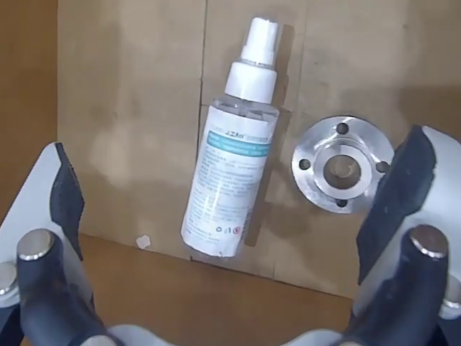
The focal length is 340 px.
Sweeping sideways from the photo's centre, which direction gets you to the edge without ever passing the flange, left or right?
left
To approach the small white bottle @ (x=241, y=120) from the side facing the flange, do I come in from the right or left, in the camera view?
right
